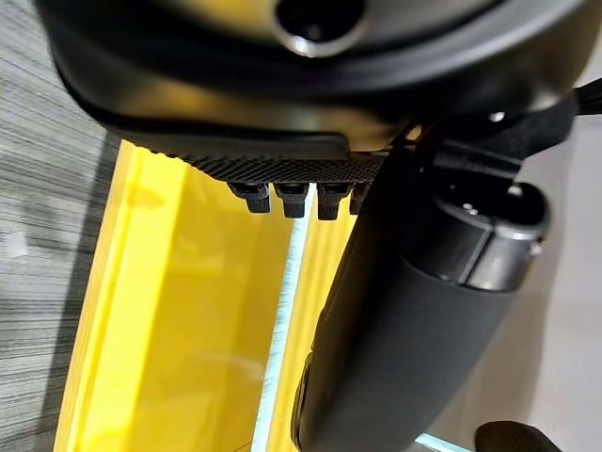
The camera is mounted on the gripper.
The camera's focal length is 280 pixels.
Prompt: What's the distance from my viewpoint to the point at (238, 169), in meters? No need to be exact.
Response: 0.08 m.

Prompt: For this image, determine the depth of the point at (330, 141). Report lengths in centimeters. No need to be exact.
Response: 6 cm.

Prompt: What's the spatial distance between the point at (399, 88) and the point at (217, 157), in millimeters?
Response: 46 mm.

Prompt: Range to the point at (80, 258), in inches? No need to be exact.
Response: 21 in.

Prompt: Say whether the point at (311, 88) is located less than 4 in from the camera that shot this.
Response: Yes.

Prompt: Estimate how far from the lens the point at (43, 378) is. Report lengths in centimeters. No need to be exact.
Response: 52 cm.

